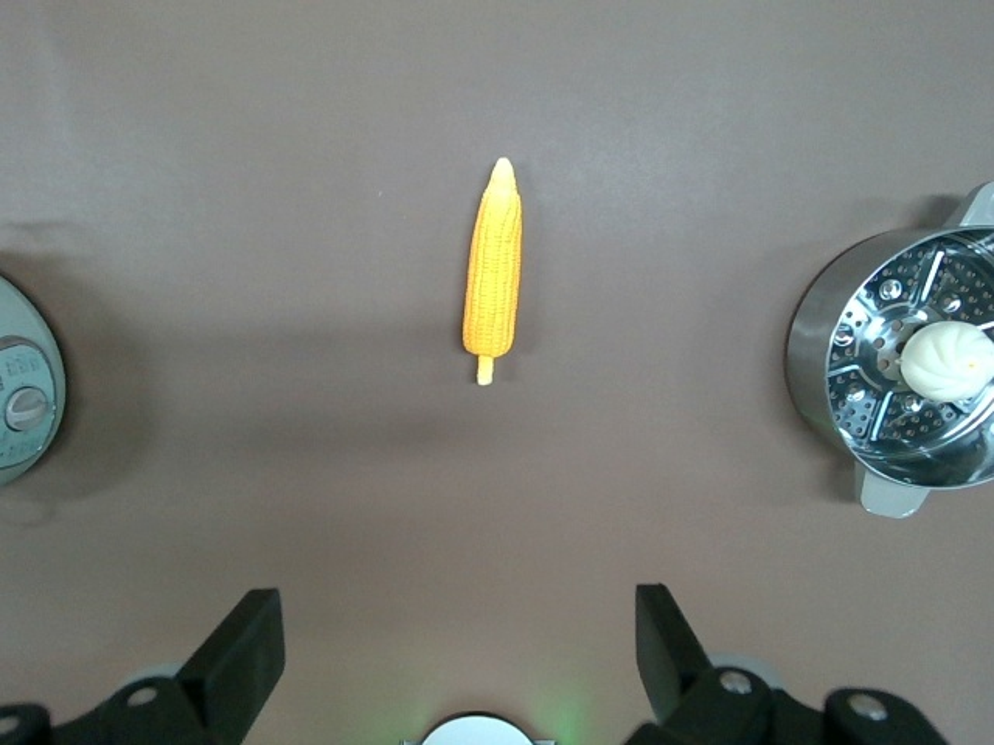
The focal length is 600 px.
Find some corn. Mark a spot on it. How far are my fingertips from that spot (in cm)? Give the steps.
Where the fingertips would meet: pixel (461, 593), depth ≈ 16.4 cm
Corn: pixel (493, 278), depth ≈ 55.0 cm
Ahead = object depth - fingertip depth = 55.0 - 16.4 = 38.6 cm
Right of the fingertips ≈ 0.4 cm
Down from the fingertips ≈ -14.8 cm
Distance = √(ahead² + right² + down²) = √(38.6² + 0.4² + (-14.8)²) = 41.3 cm
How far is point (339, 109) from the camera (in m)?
0.556
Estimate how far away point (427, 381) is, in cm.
61.4
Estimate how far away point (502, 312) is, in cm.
55.7
